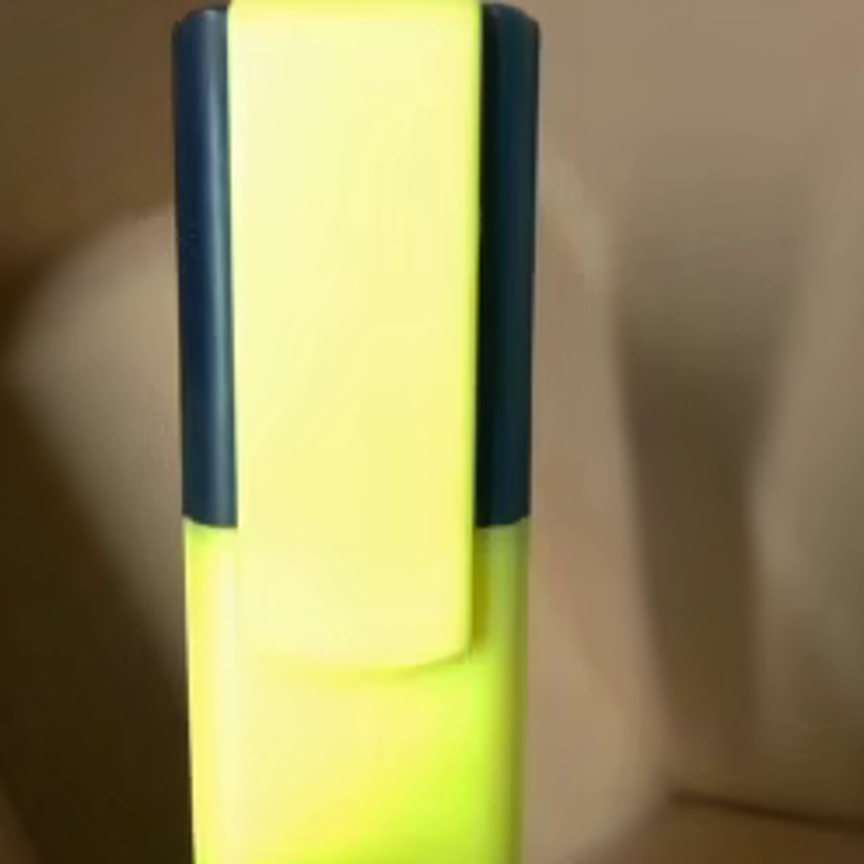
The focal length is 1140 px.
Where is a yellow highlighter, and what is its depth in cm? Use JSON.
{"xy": [355, 99], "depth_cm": 6.7}
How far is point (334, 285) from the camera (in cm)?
6.9
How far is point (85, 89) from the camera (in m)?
0.214
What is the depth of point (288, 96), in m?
0.067
